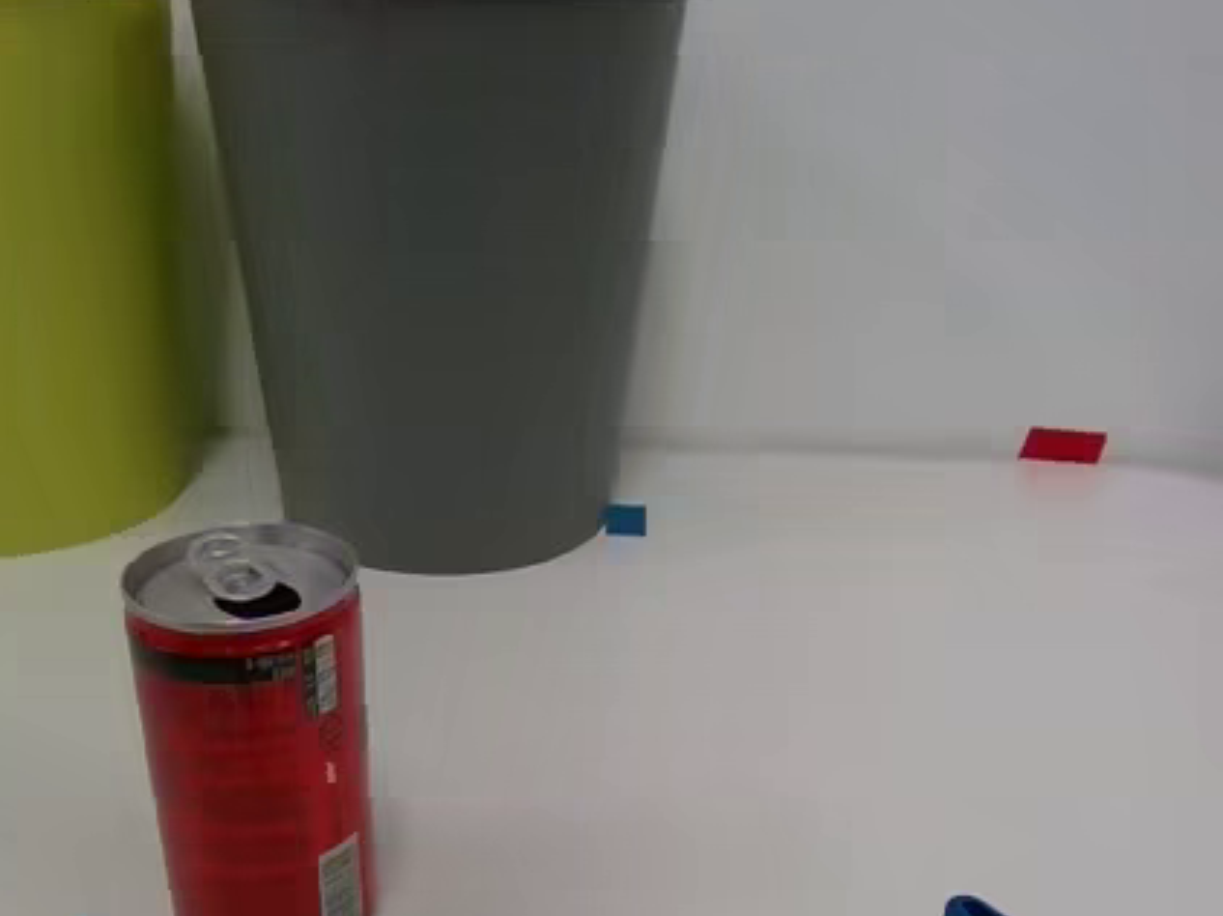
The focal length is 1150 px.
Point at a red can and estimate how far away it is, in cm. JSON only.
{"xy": [250, 752], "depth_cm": 24.7}
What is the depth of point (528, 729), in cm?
38.7
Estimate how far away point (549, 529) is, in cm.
50.2
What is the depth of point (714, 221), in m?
0.592
